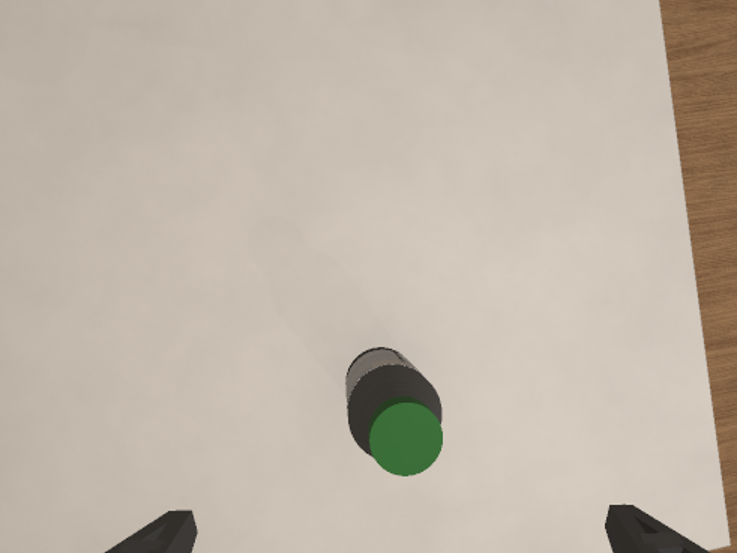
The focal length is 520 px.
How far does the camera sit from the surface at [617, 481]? 34.7 cm.
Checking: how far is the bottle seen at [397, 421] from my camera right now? 20.5 cm.
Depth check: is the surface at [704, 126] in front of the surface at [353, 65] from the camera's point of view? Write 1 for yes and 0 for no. 0
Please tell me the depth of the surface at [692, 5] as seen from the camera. 128.8 cm.
